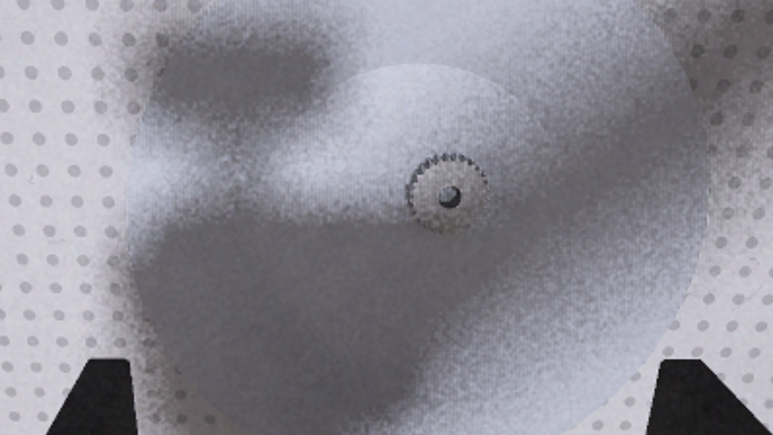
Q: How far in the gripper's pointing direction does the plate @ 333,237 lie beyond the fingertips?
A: approx. 12.0 centimeters
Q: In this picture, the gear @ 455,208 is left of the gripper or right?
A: right
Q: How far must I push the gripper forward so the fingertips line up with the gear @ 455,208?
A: approx. 11.3 centimeters
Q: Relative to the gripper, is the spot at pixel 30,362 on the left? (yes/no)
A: yes
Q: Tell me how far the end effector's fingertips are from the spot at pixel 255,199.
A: approx. 12.4 centimeters
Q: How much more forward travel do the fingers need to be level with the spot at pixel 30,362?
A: approx. 12.2 centimeters
